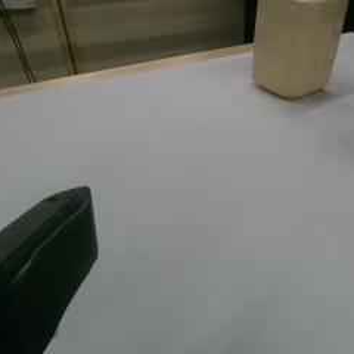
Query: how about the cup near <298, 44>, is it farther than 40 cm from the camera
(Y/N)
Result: N
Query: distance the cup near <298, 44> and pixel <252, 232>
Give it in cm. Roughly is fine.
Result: 23 cm
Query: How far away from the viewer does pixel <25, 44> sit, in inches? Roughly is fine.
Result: 51 in
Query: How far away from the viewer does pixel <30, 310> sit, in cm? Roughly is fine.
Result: 7 cm
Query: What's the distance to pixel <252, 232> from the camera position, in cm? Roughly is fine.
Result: 21 cm
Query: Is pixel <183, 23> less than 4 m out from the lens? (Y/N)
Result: Y
